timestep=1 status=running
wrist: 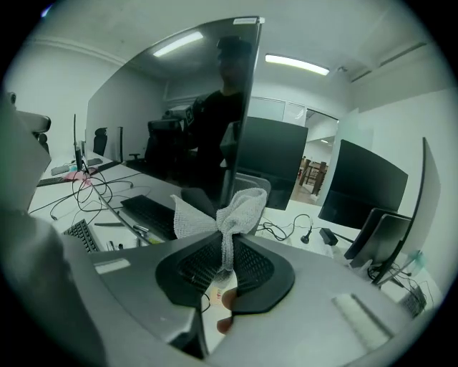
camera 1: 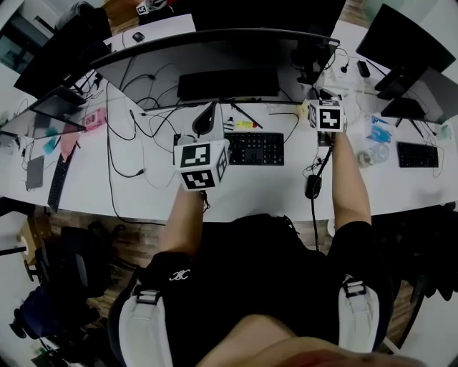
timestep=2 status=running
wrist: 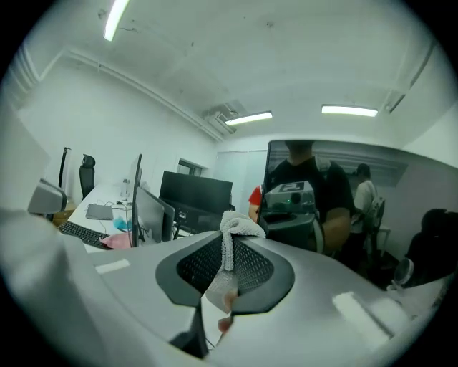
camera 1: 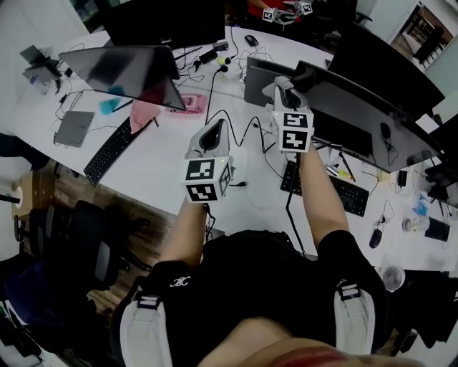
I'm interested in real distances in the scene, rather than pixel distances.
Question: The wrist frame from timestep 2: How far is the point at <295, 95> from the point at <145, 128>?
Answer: 3.72 meters.

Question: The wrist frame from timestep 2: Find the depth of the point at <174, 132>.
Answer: 2.62 meters.

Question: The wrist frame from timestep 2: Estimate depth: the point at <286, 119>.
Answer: 2.51 meters.

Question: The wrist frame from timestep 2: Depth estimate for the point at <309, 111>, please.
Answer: 2.17 meters.

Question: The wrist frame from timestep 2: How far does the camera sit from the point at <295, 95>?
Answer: 2.03 meters.

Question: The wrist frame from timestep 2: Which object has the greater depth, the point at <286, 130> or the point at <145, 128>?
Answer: The point at <286, 130>.

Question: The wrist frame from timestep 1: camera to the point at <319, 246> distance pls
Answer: 0.33 meters.

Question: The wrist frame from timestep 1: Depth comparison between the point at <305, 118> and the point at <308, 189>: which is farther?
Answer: The point at <308, 189>.

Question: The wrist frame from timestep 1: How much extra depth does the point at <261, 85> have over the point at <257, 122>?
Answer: 1.62 meters.

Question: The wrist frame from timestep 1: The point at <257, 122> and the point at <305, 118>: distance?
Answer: 2.55 meters.

